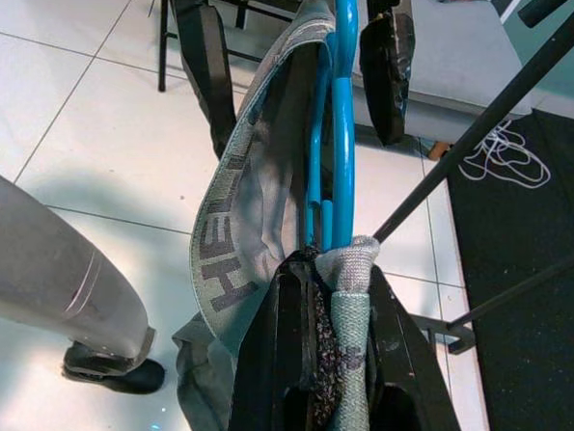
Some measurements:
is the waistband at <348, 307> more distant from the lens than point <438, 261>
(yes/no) no
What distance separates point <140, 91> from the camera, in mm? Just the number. 1121
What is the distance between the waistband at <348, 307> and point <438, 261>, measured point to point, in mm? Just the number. 1064
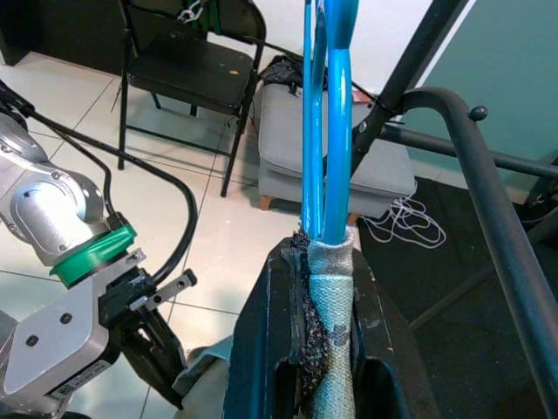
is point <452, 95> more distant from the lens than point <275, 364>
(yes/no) yes
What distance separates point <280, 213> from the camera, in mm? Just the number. 1333
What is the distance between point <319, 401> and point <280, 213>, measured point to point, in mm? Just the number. 1267
